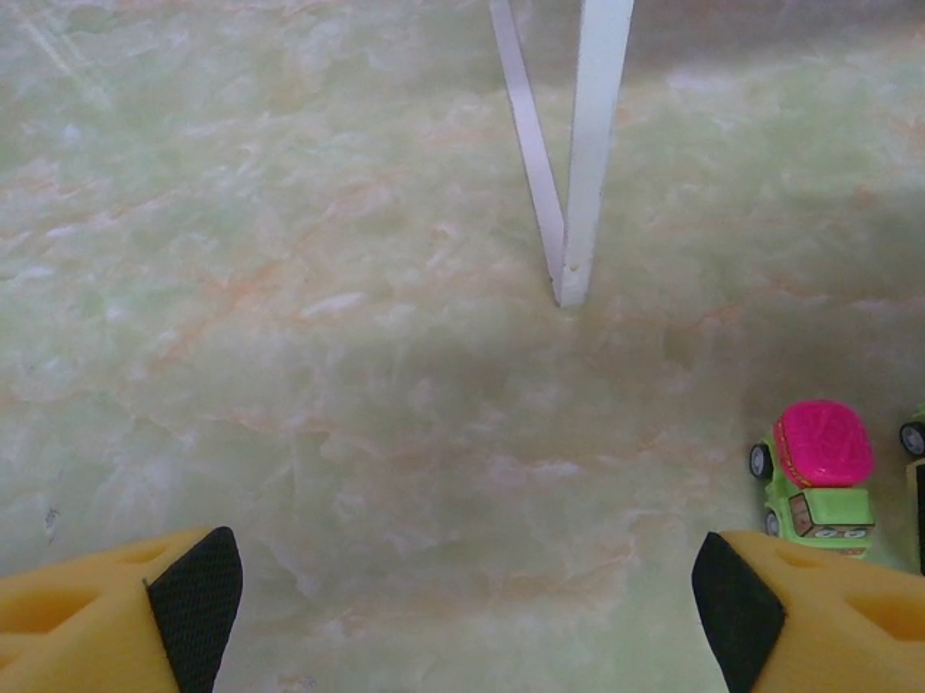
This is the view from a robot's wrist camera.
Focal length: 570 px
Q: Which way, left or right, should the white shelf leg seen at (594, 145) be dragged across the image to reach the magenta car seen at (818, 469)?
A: Right
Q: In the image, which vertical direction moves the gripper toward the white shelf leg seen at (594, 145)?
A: Up
